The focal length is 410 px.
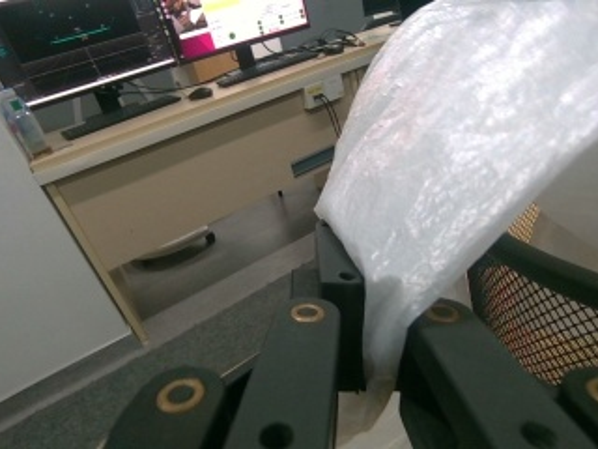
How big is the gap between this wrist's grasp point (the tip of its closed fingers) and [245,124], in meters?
1.411

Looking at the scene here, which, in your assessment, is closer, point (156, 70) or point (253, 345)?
point (253, 345)

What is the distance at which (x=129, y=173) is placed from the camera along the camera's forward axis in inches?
52.36

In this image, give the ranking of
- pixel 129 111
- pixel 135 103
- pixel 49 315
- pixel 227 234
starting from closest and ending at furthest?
pixel 49 315 < pixel 129 111 < pixel 135 103 < pixel 227 234

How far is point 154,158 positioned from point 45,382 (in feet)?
2.764

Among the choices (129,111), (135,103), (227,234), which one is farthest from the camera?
(227,234)

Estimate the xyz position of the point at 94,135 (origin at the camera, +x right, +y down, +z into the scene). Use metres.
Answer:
(-0.680, -0.296, 1.359)

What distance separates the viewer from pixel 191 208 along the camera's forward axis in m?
1.476

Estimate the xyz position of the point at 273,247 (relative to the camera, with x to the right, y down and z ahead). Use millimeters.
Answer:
(-114, 107, 1869)

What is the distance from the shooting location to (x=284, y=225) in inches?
80.25

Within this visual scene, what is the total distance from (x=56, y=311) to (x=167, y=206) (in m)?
0.487

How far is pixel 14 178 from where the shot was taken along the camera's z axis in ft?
3.790

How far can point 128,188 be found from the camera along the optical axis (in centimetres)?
134.5

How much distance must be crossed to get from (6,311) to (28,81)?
790mm

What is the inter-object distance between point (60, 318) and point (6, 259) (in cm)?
26.1

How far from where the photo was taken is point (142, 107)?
151.0 centimetres

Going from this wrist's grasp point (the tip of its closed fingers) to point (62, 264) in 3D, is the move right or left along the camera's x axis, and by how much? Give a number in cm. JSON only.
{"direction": "left", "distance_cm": 76.0}

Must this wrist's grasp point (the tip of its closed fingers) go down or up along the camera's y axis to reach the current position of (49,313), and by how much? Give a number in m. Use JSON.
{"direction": "down", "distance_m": 0.280}

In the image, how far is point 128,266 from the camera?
2076 millimetres

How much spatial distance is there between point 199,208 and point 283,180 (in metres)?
0.349

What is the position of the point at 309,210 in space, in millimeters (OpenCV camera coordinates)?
(55, -73, 2108)

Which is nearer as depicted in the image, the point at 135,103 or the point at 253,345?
the point at 253,345

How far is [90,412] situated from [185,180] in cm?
80.4

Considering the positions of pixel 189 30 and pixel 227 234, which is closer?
pixel 189 30

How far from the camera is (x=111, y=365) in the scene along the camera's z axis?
1447mm

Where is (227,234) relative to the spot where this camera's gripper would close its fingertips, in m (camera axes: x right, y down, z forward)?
(-0.380, 0.045, 1.985)

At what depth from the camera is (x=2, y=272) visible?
3.996 ft
